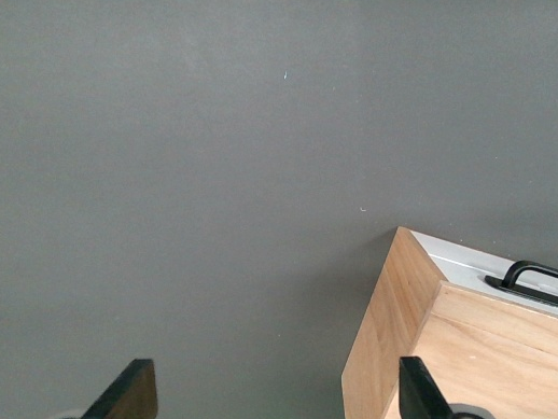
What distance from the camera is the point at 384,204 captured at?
1.879 ft

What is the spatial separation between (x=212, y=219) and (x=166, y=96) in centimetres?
17.5

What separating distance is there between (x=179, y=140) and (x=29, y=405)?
0.515 m

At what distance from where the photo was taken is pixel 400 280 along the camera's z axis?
1.609 ft

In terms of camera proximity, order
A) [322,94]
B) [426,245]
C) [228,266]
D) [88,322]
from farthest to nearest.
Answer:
[88,322]
[228,266]
[322,94]
[426,245]

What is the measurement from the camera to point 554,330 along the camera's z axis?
1.213 ft

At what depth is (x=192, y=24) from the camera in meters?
0.543

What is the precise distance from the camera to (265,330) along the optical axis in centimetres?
62.9

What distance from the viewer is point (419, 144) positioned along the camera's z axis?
0.551 meters

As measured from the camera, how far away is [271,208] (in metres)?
0.587

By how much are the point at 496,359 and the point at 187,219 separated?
423 millimetres

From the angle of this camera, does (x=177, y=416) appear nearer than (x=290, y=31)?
No

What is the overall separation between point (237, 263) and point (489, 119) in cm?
39.7

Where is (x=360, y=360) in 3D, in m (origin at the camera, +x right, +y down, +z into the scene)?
(0.111, 0.206, 0.554)

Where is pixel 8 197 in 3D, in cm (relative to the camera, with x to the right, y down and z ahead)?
(-38.5, -1.6, 61.6)

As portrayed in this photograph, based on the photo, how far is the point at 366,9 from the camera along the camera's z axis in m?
0.521

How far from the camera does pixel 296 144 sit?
0.565 metres

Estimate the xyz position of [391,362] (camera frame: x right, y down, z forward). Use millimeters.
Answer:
(120, 164, 432)

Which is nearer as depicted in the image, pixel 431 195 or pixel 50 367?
pixel 431 195

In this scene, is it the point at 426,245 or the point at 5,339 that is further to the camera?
the point at 5,339

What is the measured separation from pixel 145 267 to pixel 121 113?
21.9 cm

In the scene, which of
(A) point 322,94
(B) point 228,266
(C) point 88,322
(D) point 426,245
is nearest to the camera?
(D) point 426,245

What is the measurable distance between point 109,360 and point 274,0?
1.899 feet
